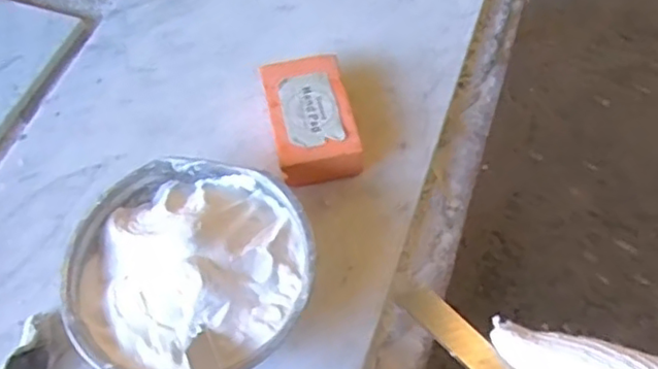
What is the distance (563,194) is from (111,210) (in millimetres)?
1122

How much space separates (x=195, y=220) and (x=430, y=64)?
0.234 m

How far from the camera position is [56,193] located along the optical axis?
47.7cm

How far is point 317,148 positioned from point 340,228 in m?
0.056

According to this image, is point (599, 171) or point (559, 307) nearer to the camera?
point (559, 307)

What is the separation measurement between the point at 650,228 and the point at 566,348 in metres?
1.156

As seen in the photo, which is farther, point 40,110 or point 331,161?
point 40,110

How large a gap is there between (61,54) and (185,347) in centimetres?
30.3

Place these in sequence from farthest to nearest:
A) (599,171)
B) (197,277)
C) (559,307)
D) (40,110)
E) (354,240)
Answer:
(599,171)
(559,307)
(40,110)
(354,240)
(197,277)

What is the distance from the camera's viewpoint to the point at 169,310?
1.240 ft

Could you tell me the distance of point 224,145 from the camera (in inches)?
19.20

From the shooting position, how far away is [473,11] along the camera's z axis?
1.806 ft

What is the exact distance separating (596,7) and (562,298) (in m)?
0.822

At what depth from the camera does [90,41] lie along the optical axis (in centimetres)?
55.3

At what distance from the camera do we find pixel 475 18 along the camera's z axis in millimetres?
547

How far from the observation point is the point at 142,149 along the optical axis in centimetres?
49.4

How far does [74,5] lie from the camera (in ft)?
1.907

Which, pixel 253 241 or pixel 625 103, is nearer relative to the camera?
pixel 253 241

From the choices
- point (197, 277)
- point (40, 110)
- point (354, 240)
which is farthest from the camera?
point (40, 110)

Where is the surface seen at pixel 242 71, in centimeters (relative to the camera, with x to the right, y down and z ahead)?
(-6.8, -8.9, 52.4)

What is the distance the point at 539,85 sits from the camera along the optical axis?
1.420 metres

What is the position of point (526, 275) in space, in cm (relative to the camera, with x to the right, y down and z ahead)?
(37.1, 17.2, 125.2)

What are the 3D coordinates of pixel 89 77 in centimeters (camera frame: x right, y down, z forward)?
(-19.1, -8.5, 53.0)
